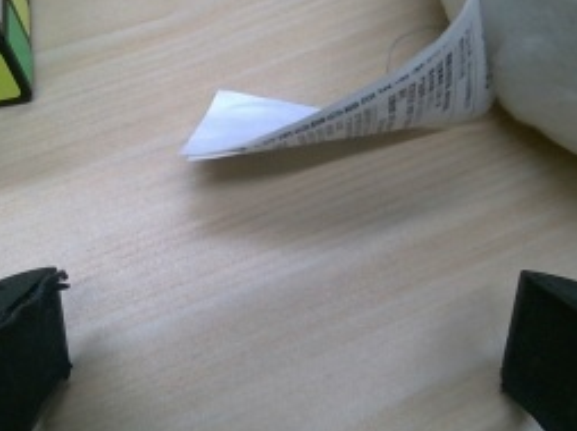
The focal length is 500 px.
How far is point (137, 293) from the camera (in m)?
0.108
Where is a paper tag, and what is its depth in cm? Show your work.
Location: (432, 94)
Edge pixels: (206, 158), (482, 52)
Apparent size = sqrt((482 - 206)^2 + (158 - 52)^2) = 296 px
Real size: about 6.4 cm
Distance = focal length * real size / apparent size = 500 * 6.4 / 296 = 10.8 cm
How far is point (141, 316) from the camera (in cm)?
10.5
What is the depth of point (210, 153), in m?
0.112
